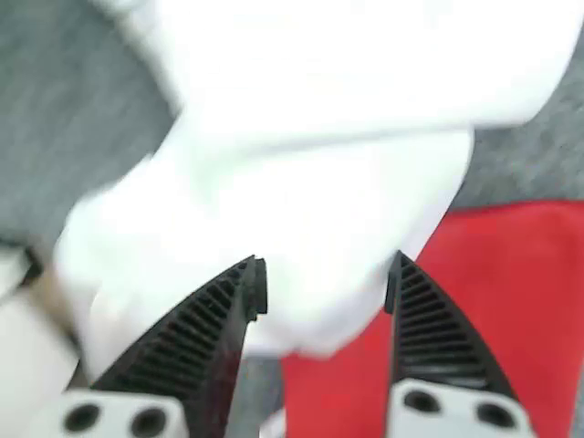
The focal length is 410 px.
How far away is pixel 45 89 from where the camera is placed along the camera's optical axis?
15.4cm

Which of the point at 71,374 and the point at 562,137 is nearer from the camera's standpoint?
the point at 562,137

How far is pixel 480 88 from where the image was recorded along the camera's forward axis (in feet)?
0.510

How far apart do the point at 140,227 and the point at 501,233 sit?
0.504 feet

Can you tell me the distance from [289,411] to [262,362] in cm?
2.8

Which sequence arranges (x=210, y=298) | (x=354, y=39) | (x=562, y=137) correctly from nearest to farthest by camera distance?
(x=210, y=298) < (x=354, y=39) < (x=562, y=137)

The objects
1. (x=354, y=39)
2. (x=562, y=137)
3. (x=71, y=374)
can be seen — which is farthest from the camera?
(x=71, y=374)

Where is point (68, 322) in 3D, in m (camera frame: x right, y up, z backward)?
(-0.105, -0.053, -0.201)

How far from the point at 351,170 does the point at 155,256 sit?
92 mm

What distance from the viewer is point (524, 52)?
15.1 cm

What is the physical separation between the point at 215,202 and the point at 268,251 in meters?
0.031

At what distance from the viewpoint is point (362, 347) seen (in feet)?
0.660

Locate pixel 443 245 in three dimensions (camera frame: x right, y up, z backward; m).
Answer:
(0.068, -0.014, -0.180)

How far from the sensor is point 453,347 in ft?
0.295

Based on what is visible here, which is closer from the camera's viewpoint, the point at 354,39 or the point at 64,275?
the point at 354,39

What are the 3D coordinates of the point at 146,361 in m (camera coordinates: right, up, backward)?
(-0.030, -0.032, -0.089)

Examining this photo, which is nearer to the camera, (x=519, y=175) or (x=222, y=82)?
(x=222, y=82)

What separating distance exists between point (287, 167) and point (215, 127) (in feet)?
0.105

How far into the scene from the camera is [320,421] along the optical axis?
0.220 meters

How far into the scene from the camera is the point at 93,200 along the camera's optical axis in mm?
172

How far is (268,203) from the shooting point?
17.2 cm

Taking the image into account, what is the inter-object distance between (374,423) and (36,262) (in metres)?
0.186

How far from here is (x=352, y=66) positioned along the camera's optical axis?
15.0cm
